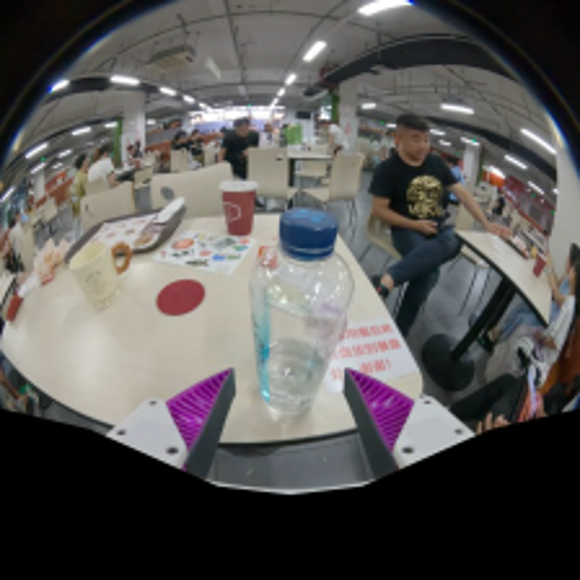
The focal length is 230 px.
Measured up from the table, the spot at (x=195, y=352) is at 0.0 inches.
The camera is 9.8 inches above the table.
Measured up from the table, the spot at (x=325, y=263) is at 7.2 inches.
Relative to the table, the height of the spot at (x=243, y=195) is 4.1 inches.
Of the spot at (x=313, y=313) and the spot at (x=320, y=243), the spot at (x=313, y=313) is lower.
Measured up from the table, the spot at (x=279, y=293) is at 6.8 inches.
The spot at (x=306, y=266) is 7.2 inches above the table.
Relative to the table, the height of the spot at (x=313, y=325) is 6.2 inches.
